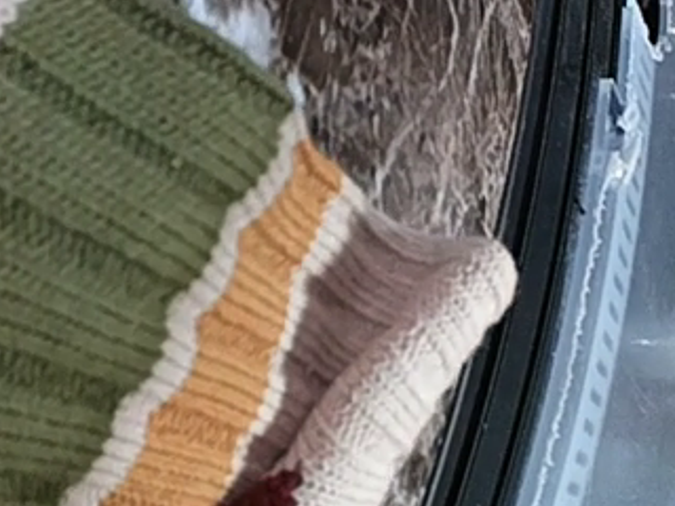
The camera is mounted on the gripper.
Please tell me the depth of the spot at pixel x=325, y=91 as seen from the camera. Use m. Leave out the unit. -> 0.115
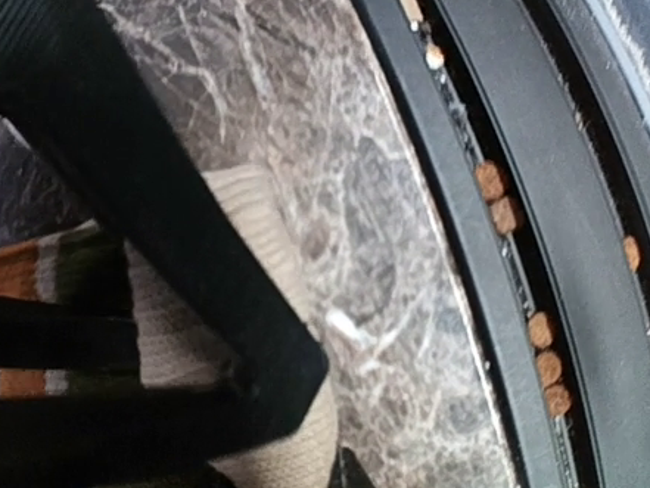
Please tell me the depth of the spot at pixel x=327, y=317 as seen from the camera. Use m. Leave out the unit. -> 0.105
